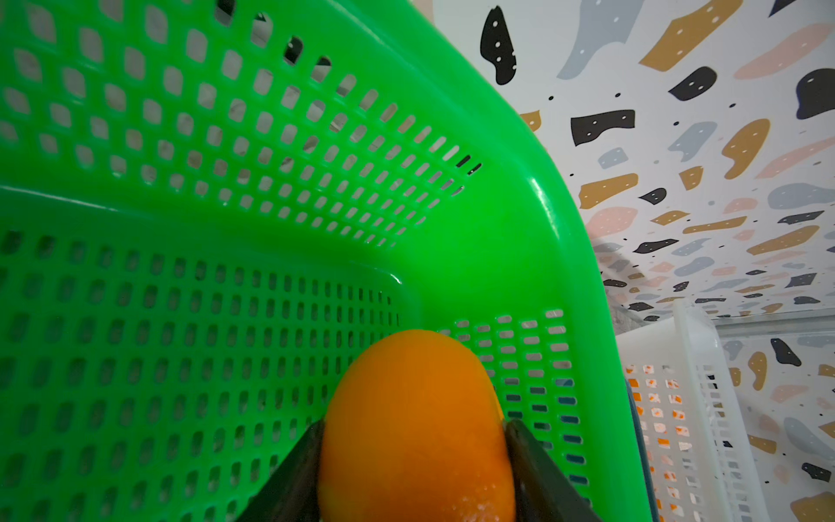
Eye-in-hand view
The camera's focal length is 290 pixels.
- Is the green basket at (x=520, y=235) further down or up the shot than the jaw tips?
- In the shot, the green basket at (x=520, y=235) appears further up.
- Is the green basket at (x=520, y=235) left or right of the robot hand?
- Right, that's it.
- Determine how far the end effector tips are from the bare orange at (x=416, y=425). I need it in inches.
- approx 0.9in
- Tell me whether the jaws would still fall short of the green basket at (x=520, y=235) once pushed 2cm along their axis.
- yes
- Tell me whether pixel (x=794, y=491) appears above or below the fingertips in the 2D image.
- Pixel (x=794, y=491) appears below the fingertips in the 2D image.
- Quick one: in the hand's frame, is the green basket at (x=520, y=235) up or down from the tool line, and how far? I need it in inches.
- Move the gripper 1.8in up.
